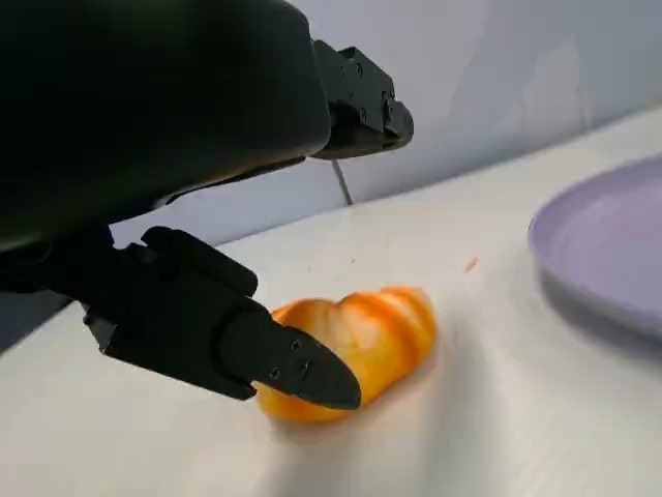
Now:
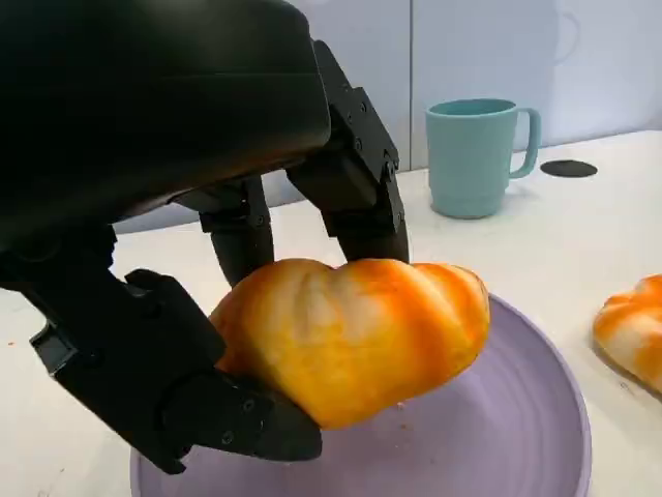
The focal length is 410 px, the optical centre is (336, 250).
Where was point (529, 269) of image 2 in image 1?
out of view
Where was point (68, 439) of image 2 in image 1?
[455, 308]
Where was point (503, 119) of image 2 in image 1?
out of view
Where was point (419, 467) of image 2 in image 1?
out of view
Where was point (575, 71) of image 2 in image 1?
out of view
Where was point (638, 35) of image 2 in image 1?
out of view
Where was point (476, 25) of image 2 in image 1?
out of view
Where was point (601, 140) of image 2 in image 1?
out of view
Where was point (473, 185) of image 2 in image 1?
out of view
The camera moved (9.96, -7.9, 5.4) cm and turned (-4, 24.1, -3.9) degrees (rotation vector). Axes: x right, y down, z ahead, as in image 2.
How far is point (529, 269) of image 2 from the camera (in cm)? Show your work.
In image 1: out of view, so can't triangulate
Depth ≈ 30.0 cm
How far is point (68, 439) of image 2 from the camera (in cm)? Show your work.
In image 1: (455, 308)
Lens distortion: small
Without the rotation = (455, 308) rotated by (4, -24.1, 3.9) degrees = (276, 279)
Parallax in x = 276 − 68 = 208 px
Pixels from centre = 276 − 336 = -60 px
Depth = (focal length × move right − pixels from centre × move ahead) ÷ parallax = (410 × 9.96 − (-60) × 5.4) ÷ 208 = (4083.6 − (-324)) ÷ 208 = 4407.6 ÷ 208 = 21.2 cm
